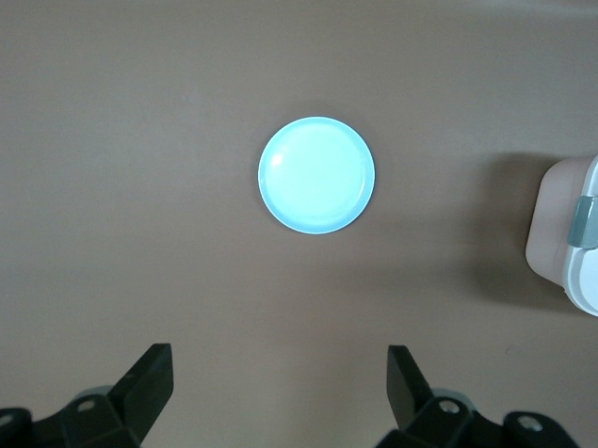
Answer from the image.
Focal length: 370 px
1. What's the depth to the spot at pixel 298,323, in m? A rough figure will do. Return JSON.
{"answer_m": 0.63}
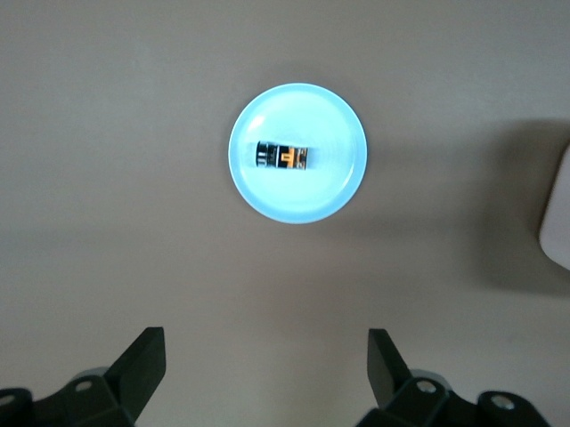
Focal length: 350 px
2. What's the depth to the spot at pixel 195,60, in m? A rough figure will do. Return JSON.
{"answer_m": 0.45}
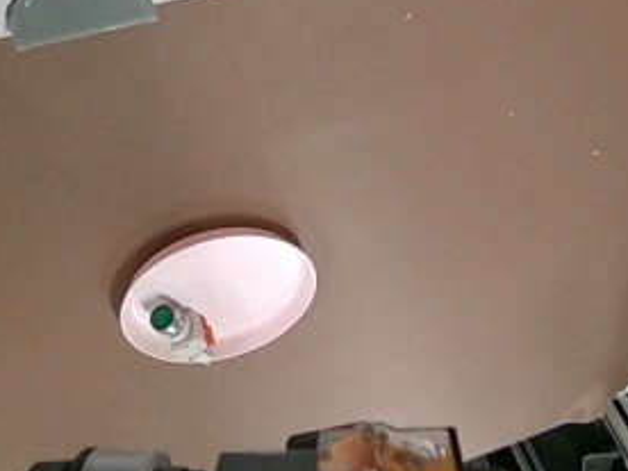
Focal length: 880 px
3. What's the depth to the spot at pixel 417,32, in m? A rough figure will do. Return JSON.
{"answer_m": 0.67}
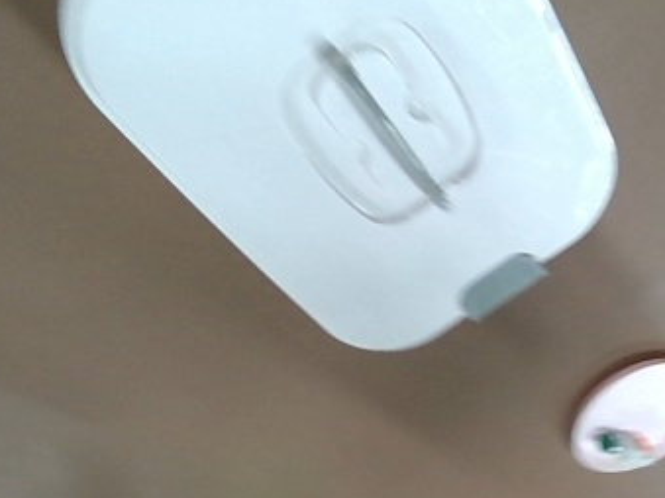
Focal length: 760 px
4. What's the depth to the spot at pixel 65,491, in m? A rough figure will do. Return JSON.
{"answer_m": 0.78}
